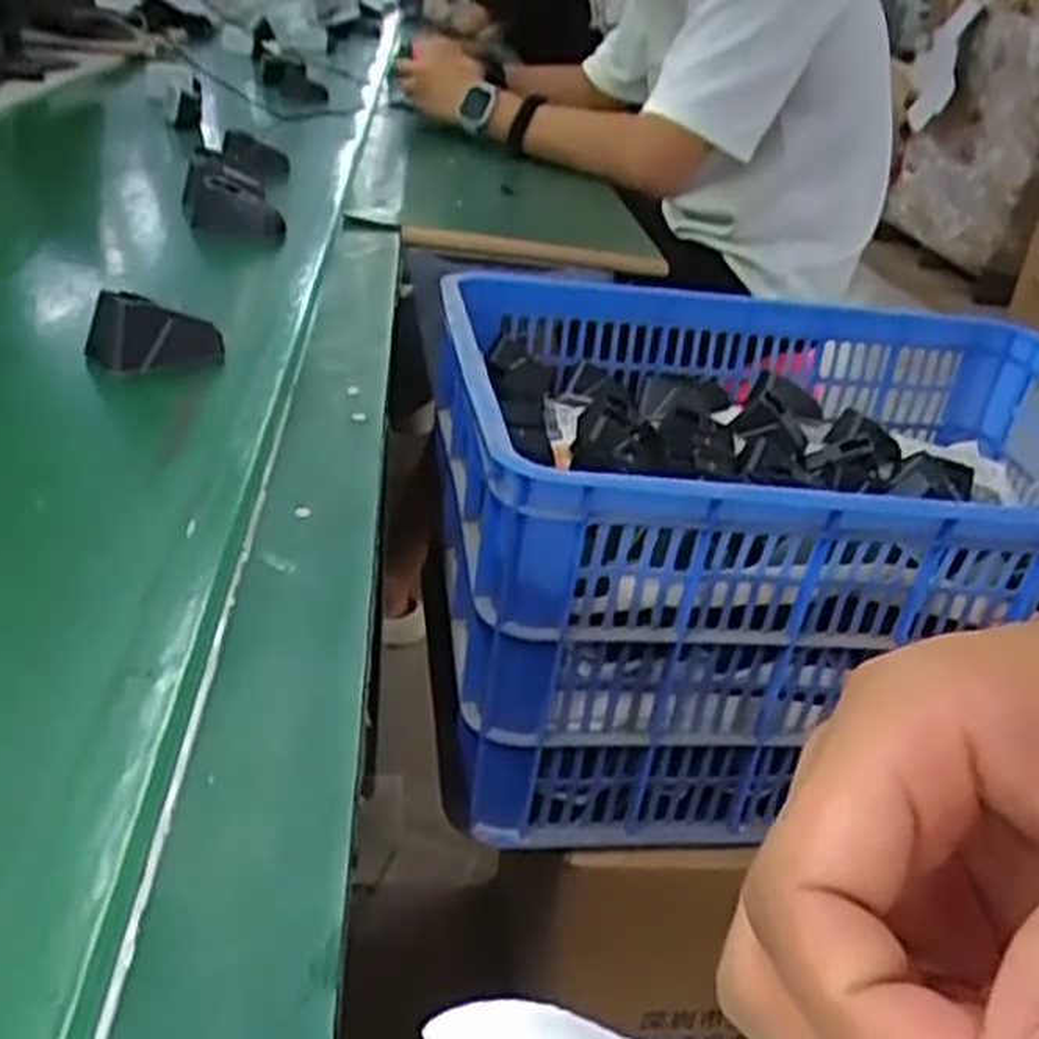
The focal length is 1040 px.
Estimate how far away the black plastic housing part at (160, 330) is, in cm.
59.6
